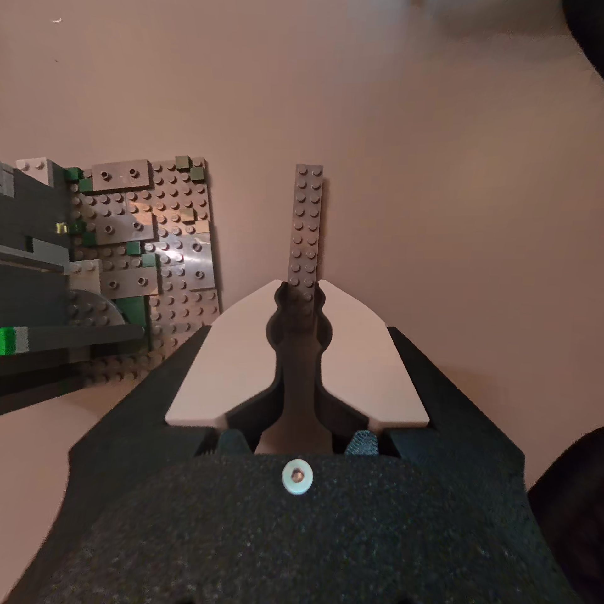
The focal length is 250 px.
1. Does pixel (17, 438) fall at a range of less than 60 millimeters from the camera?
No
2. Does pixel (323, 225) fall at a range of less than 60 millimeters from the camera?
No
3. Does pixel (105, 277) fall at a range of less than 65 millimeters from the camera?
No
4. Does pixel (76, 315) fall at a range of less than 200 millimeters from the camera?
Yes
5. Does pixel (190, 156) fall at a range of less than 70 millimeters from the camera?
No
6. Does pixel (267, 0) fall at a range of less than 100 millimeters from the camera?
No
